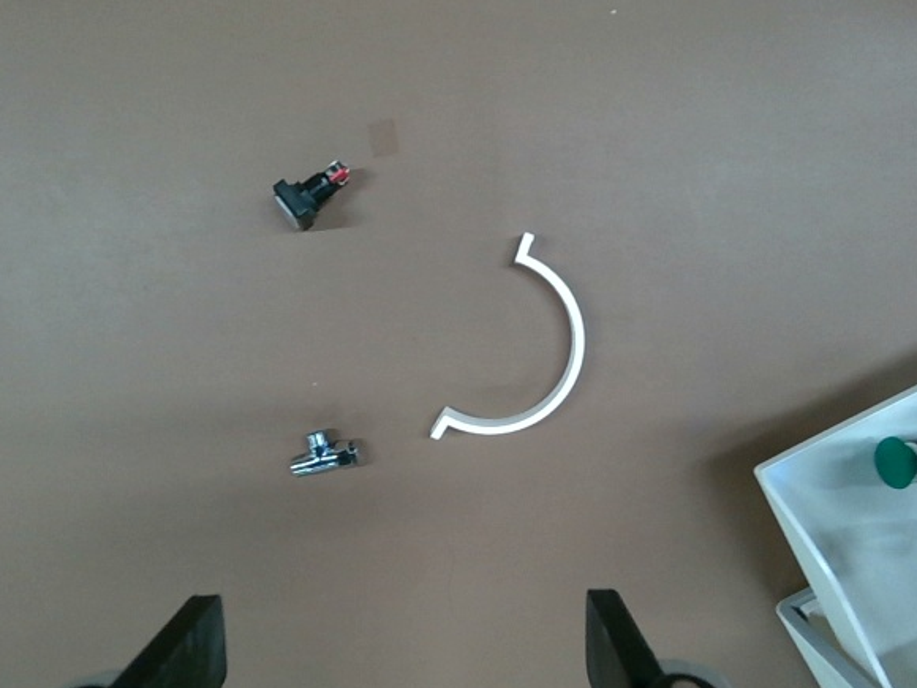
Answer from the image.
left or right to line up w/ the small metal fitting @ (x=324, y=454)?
Left

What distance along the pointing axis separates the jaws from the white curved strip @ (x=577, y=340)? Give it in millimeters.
371 millimeters

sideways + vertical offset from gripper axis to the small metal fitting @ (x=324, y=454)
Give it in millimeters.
Left by 101 millimeters, down by 44 millimeters

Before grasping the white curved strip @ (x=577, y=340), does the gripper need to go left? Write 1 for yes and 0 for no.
0

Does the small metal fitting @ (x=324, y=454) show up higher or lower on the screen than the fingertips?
Higher

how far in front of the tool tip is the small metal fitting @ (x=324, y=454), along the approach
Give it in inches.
15.2 inches

